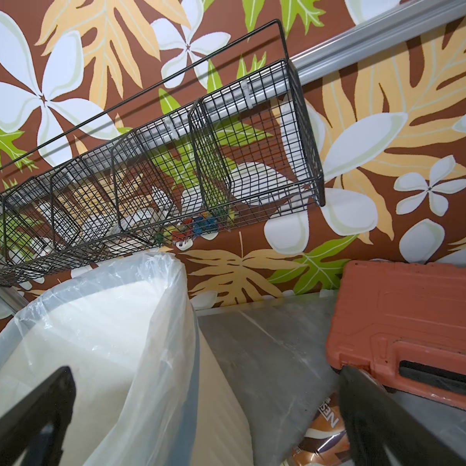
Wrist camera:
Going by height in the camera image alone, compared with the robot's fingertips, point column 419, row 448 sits lower.
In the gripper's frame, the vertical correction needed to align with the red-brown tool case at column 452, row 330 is 0.169 m down.
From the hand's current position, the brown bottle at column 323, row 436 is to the right.
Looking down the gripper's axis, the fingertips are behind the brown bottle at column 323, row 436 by 0.115 m.
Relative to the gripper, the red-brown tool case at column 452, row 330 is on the right.
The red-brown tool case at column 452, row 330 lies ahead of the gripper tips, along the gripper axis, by 0.180 m.
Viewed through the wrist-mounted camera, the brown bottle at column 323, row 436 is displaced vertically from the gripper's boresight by 0.262 m down.
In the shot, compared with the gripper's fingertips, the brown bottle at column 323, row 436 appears lower.
